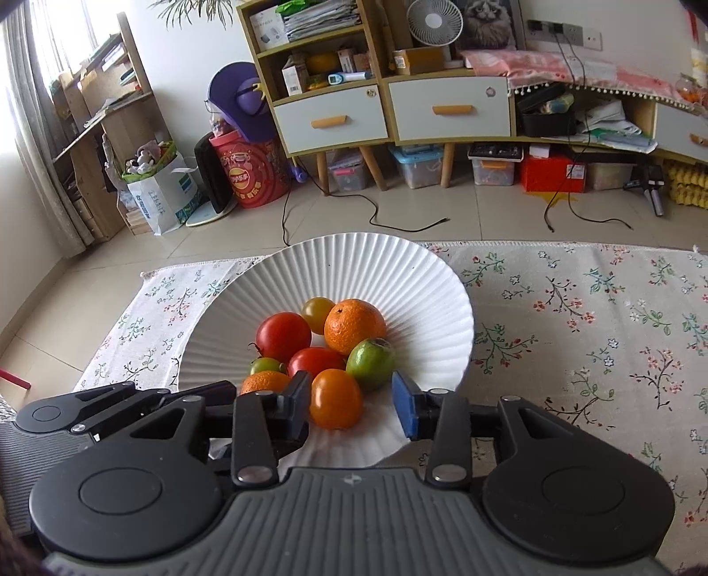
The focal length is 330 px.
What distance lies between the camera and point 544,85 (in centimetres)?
67.1

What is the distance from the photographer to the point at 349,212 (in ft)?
3.48

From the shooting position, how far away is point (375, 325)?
20.7 centimetres

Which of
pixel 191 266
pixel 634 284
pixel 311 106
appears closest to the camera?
pixel 634 284

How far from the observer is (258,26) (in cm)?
74.6

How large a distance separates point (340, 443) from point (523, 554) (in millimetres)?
137

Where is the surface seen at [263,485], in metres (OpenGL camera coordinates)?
(-0.016, -0.035, -0.054)

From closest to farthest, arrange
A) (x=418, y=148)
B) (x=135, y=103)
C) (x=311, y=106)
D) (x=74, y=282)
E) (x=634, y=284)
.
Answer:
(x=634, y=284), (x=311, y=106), (x=418, y=148), (x=135, y=103), (x=74, y=282)

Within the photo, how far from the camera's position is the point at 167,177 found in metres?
1.24

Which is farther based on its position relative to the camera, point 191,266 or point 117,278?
point 117,278

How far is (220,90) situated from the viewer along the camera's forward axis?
0.93 m

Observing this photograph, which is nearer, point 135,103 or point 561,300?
point 561,300

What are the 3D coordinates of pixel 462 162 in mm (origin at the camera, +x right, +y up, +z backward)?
(388, 484, -1034)

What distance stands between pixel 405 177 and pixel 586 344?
101.0 centimetres

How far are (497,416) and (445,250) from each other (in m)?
0.23

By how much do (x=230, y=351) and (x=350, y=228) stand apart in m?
0.80

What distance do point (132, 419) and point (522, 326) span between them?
0.842 ft

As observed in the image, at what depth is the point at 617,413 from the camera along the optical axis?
151mm

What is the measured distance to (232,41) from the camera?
0.94 meters

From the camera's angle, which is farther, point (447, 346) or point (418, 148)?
point (418, 148)

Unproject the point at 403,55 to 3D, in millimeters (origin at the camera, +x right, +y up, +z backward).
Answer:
(148, 697, -737)

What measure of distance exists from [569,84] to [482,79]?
27.3cm

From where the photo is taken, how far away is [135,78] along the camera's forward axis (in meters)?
1.13
